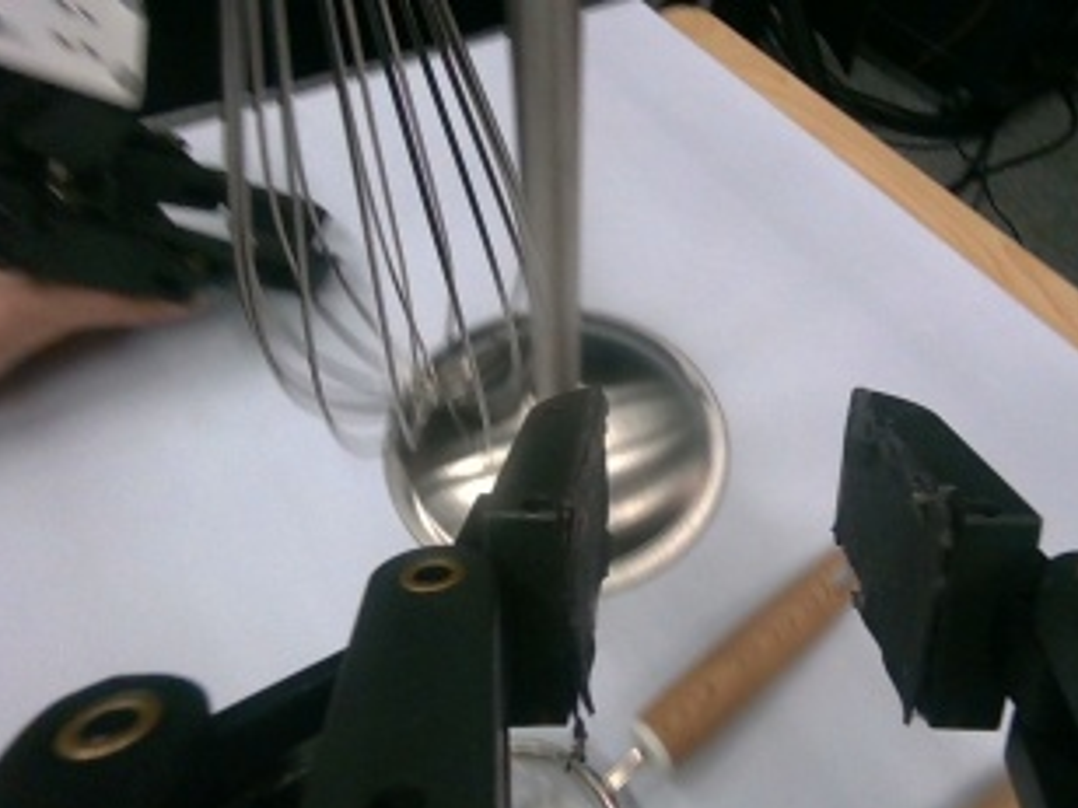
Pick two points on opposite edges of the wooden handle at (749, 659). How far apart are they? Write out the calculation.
Physical size ≈ 2.0 cm
Edge pixels: (728, 635), (767, 680)
Size in pixels = √((767 − 728)² + (680 − 635)²) = 60 px
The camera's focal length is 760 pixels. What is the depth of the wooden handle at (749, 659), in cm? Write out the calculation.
Depth = focal length × physical size ÷ size in pixels = 760 × 2.0 ÷ 60 = 25.3 cm
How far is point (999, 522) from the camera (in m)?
0.070
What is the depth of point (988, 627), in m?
0.074
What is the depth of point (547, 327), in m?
0.262
